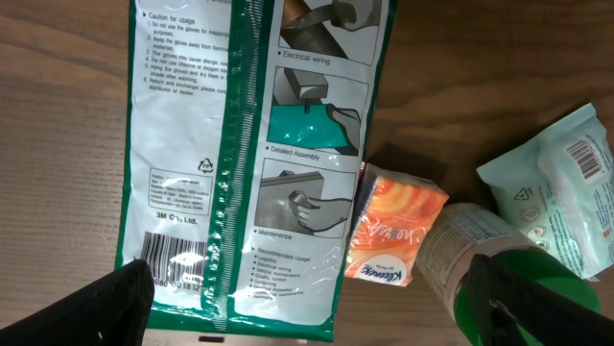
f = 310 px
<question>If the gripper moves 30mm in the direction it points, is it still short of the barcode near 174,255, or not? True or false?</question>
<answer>true</answer>
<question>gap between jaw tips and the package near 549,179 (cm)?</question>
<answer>From the end effector fingertips to the package near 549,179 it is 19.7cm.</answer>
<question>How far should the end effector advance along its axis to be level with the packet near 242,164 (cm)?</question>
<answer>To be level with the packet near 242,164, the gripper must still advance 8.4cm.</answer>
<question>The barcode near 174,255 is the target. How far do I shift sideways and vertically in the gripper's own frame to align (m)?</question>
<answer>The sideways and vertical offset from the gripper's axis to the barcode near 174,255 is 0.075m to the left and 0.047m down.</answer>
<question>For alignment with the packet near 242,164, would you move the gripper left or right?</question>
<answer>In this image, the packet near 242,164 sits on the gripper's left.</answer>
